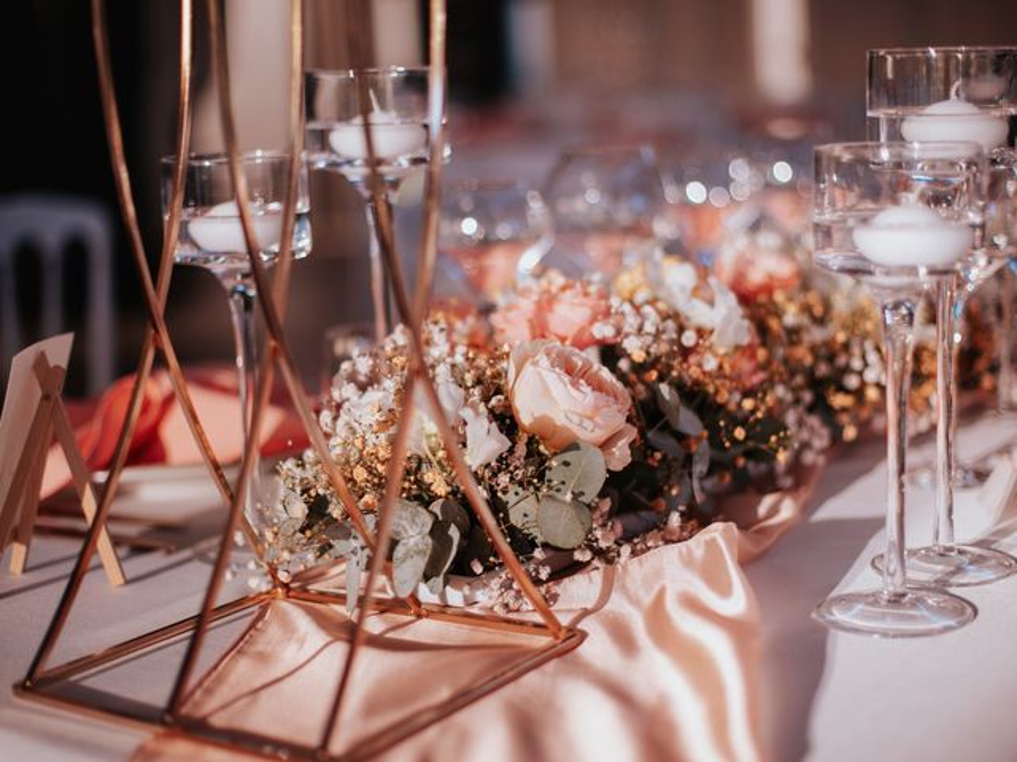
The floral centerpiece at 587,419 is how far from the camera? (Unit: centimetres)
Answer: 113.4 cm.
Length of the glass stem at 895,435? (Unit: centimetres)
Answer: 15.1 cm.
Is the white candle at 912,238 nearer the camera than the folded napkin at 169,424, or is it the reverse?
Answer: The white candle.
Please tell me how long the white candle at 912,238 is. (Unit: centimetres)
Answer: 5.8 cm.
